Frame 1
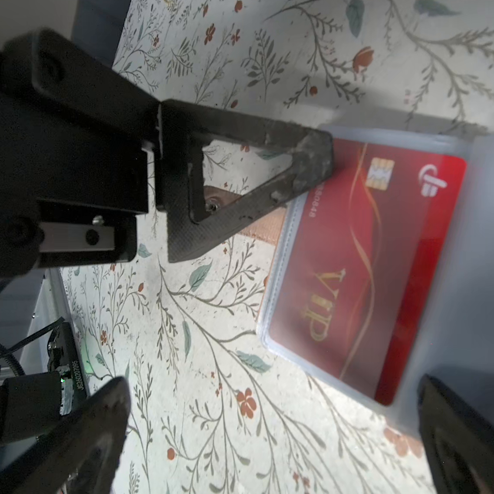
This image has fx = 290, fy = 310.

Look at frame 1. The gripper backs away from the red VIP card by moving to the left.
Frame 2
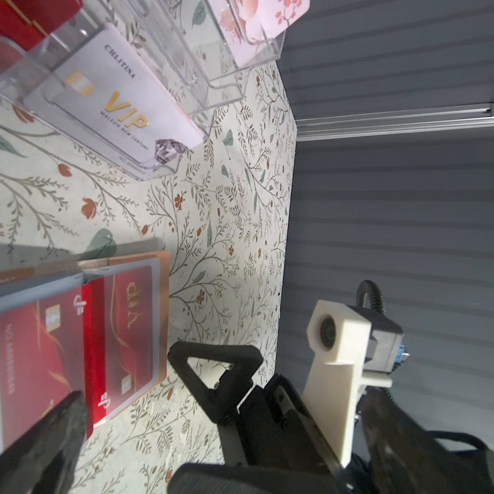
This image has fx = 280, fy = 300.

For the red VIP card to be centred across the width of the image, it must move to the right.
